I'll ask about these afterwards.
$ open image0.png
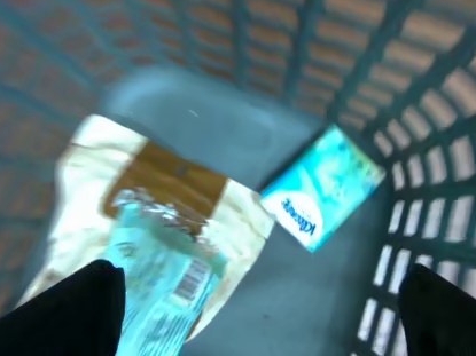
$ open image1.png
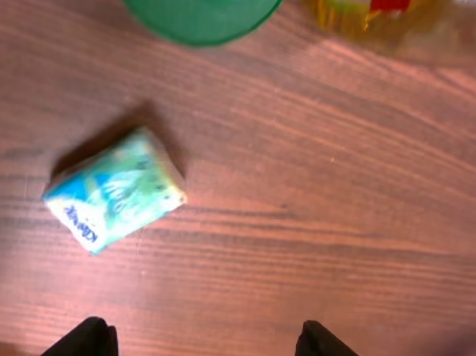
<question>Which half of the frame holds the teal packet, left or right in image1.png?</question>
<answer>Left</answer>
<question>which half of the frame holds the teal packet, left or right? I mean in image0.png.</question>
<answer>Left</answer>
